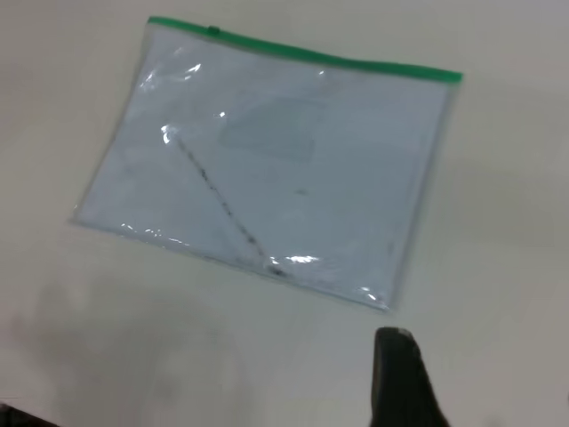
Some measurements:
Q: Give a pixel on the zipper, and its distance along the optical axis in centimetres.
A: (302, 55), 53.4 centimetres
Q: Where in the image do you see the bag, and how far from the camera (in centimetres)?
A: (275, 160), 49.7 centimetres
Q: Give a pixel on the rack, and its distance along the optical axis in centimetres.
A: I don't see any rack in this image.
